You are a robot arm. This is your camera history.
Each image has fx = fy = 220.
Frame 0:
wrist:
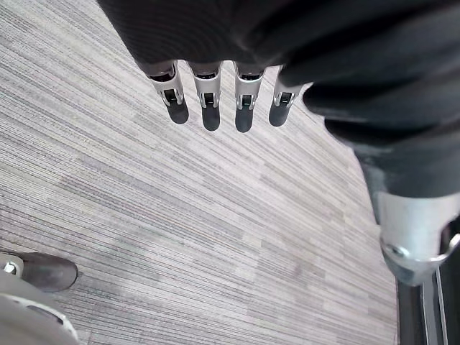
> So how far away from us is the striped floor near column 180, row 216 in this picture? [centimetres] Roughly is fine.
61 cm
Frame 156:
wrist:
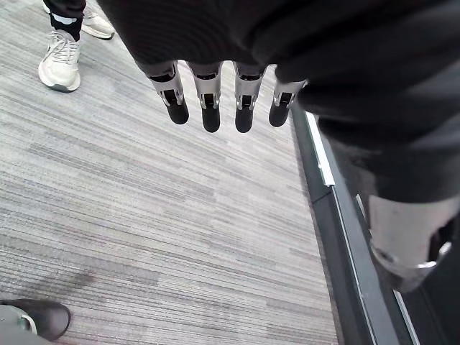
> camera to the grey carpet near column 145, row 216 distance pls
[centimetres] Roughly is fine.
58 cm
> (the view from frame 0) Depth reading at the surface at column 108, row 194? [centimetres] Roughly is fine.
53 cm
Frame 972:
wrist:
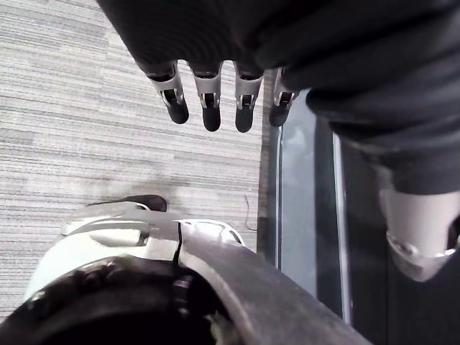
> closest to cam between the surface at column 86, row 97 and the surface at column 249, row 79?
the surface at column 249, row 79
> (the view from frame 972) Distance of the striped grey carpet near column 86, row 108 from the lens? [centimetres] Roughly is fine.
54 cm
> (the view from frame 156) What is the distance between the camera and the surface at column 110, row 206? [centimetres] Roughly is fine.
55 cm
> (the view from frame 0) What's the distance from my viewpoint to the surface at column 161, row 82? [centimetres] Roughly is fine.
12 cm
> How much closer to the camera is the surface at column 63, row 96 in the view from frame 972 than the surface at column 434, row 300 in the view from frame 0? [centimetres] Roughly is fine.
53 cm
